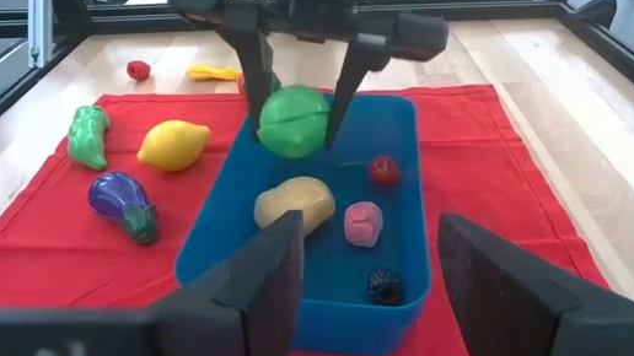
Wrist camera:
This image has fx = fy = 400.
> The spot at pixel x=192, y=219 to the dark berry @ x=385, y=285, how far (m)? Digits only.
0.160
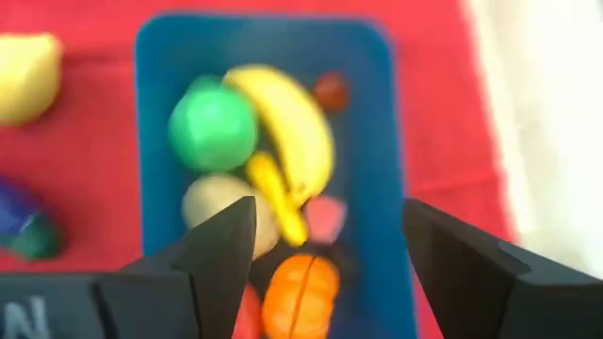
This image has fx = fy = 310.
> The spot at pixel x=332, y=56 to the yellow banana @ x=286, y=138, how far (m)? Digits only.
0.056
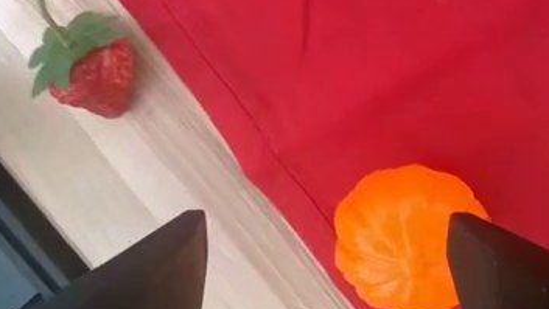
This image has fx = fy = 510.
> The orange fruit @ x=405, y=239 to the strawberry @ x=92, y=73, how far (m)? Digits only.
0.120
